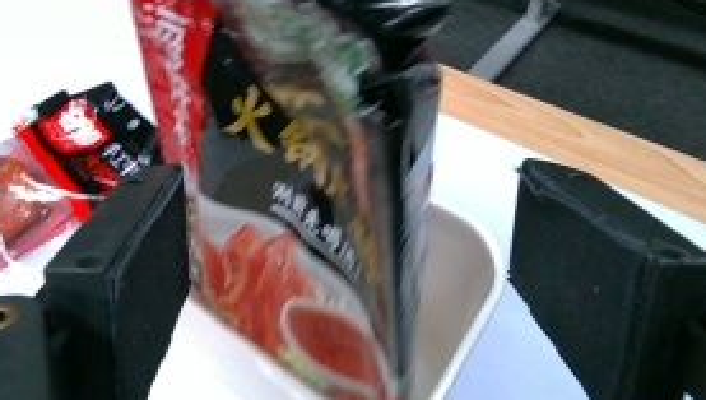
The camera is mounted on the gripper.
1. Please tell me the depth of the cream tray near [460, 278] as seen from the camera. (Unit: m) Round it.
0.19
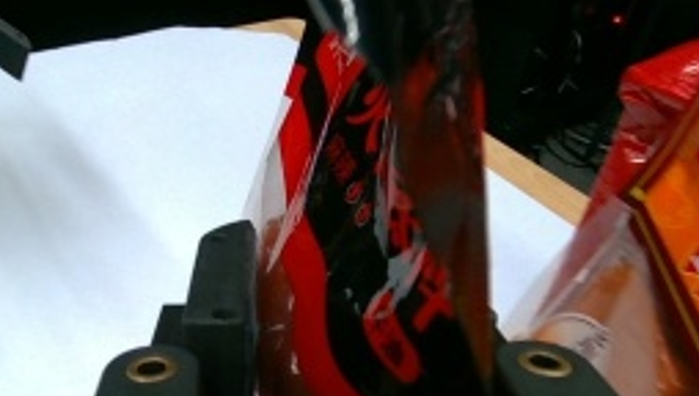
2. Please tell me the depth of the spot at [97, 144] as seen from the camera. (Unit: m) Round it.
0.48
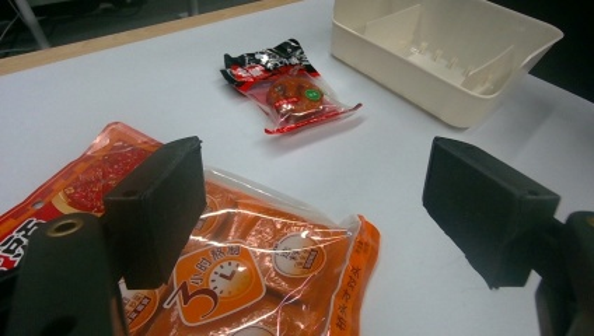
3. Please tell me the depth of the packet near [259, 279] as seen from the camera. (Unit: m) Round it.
0.19
